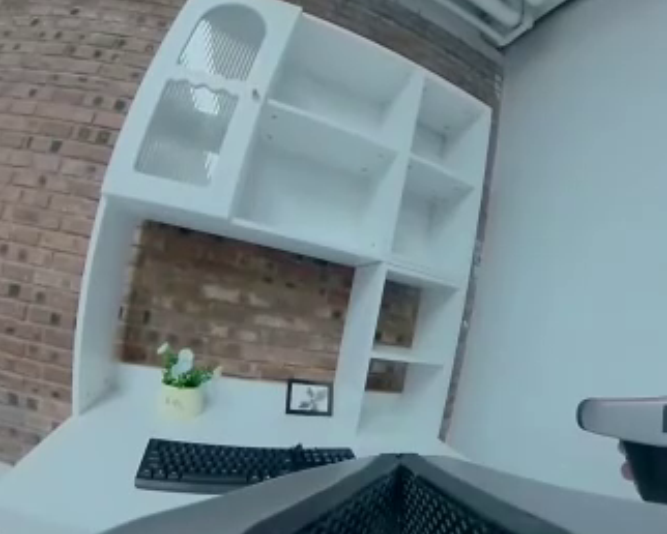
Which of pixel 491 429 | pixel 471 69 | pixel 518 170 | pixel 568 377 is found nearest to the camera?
pixel 568 377

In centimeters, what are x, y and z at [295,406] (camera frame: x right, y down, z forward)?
(-12.8, 42.6, 91.7)

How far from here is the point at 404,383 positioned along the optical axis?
1.052 metres

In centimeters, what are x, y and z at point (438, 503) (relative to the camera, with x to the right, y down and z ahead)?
(2.8, 6.9, 7.3)

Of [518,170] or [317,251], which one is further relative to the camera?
[518,170]

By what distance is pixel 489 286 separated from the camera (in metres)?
1.163

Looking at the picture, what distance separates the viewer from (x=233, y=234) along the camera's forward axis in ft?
2.917

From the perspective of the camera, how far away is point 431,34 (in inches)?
48.98

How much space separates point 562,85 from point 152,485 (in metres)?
1.783

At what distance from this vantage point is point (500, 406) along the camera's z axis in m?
0.941

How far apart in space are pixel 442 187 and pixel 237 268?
0.713 m

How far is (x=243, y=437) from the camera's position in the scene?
0.715 m

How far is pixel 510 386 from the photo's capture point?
3.051 feet

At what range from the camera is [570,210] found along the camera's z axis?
879mm

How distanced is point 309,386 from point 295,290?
315 millimetres

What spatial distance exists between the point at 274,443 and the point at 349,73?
109.7cm

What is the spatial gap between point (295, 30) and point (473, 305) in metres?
1.170

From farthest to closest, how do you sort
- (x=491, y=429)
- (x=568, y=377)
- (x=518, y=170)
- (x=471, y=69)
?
(x=471, y=69)
(x=518, y=170)
(x=491, y=429)
(x=568, y=377)

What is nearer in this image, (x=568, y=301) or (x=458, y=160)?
(x=568, y=301)

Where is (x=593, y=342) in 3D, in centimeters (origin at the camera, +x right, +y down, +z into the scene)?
(73.5, 20.7, 68.7)

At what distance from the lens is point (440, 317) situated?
0.948 m

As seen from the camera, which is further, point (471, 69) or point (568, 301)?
point (471, 69)

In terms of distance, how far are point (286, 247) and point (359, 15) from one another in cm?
105.4
